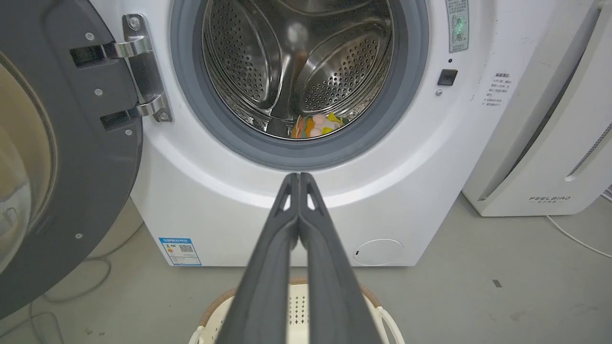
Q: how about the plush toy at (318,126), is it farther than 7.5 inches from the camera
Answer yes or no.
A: Yes.
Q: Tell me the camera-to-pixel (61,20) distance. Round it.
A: 8 inches.
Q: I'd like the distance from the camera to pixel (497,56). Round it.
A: 12 inches.
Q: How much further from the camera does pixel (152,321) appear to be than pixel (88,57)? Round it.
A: 10 inches.
